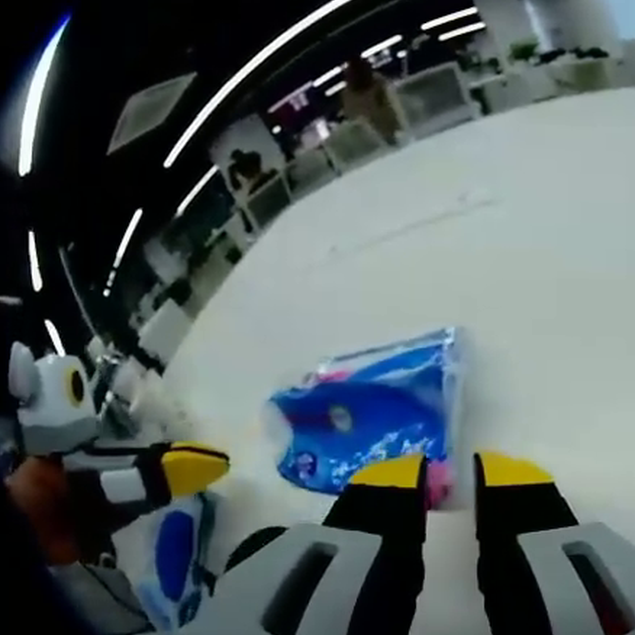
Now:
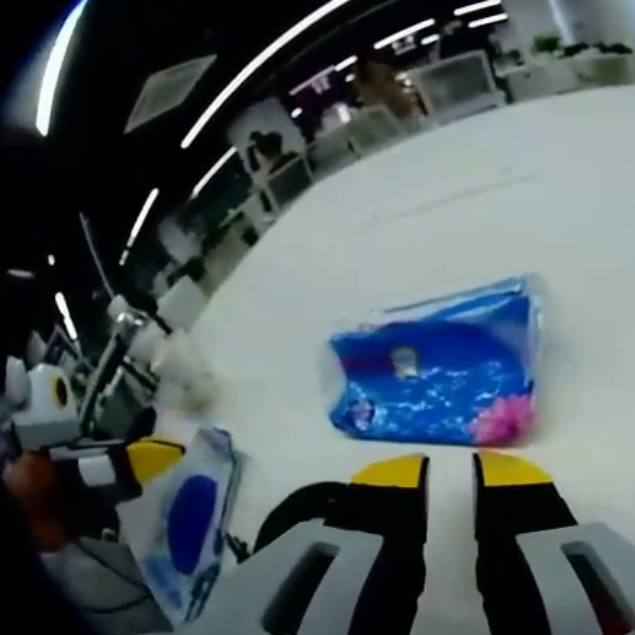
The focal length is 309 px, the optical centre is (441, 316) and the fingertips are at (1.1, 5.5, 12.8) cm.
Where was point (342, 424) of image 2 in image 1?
[289, 475]
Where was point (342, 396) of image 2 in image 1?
[288, 449]
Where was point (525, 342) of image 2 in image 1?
[443, 409]
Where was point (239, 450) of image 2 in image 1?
[212, 491]
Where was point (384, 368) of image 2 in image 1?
[324, 424]
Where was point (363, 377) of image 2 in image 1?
[306, 431]
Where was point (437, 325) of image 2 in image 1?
[364, 386]
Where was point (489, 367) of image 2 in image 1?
[414, 429]
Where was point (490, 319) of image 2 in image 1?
[412, 383]
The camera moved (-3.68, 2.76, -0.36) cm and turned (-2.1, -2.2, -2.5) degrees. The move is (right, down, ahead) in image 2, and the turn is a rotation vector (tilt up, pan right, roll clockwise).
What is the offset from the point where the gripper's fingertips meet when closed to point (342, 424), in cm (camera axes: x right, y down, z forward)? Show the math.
Same point in image 1: (289, 475)
Lens distortion: too large to triangulate
Estimated depth ≈ 17.9 cm
Right of the camera ≈ -6.2 cm
Down from the camera ≈ 6.8 cm
From the fingertips = (right, down, depth) - fingertips = (-6.2, 6.8, 17.9) - (1.1, 5.5, 12.8) = (-7.3, 1.3, 5.1) cm
Between the fingers? no
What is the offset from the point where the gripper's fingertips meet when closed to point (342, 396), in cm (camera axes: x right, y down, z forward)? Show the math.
Same point in image 1: (288, 449)
Lens distortion: too large to triangulate
Estimated depth ≈ 19.0 cm
Right of the camera ≈ -6.4 cm
Down from the camera ≈ 5.2 cm
From the fingertips = (right, down, depth) - fingertips = (-6.4, 5.2, 19.0) - (1.1, 5.5, 12.8) = (-7.5, -0.3, 6.2) cm
Between the fingers? no
